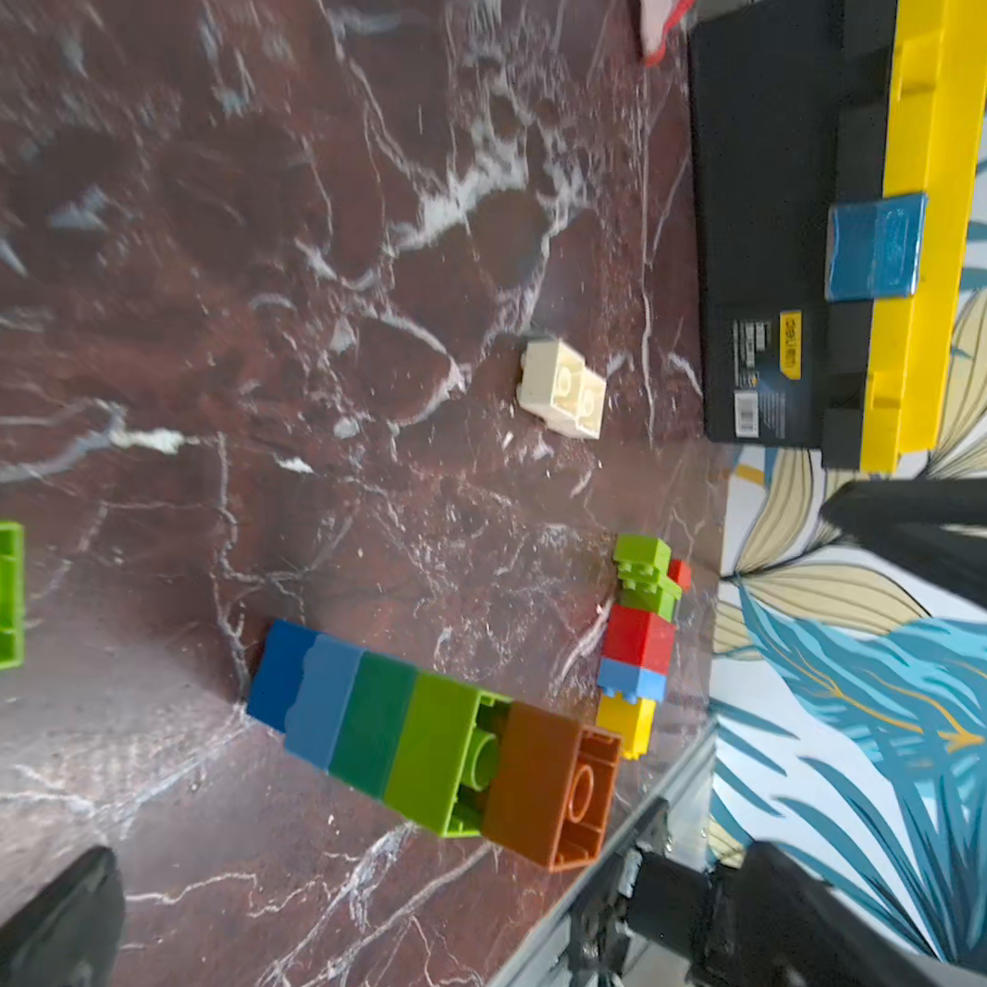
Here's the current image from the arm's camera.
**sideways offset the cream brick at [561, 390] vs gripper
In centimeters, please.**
7.1 centimeters right

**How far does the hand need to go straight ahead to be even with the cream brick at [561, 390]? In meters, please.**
Around 0.262 meters

